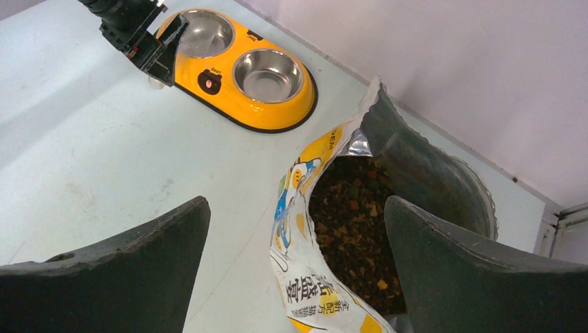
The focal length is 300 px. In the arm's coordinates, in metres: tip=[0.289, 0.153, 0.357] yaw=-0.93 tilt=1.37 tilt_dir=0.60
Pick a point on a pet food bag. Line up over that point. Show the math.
Pet food bag: pixel (437, 183)
Going straight down, the gripper lands at: (261, 285)
Error right in the picture ≈ 0.151 m
Error up in the picture ≈ 0.063 m
Picture right, in the arm's axes = (cos(yaw), sin(yaw)) = (cos(-0.93), sin(-0.93)) = (0.598, -0.802)
Picture up, in the arm's axes = (-sin(yaw), cos(yaw)) = (0.802, 0.598)
Move = error right · picture right + error up · picture up = 0.151 · (0.598, -0.802) + 0.063 · (0.802, 0.598) = (0.141, -0.083) m
Goal = tip + move = (0.289, 0.153) + (0.141, -0.083) = (0.430, 0.070) m
Distance to move = √(0.141² + (-0.083)²) = 0.164 m
Lined up before the move (within 0.02 m)? 0.164 ≥ 0.02, so no
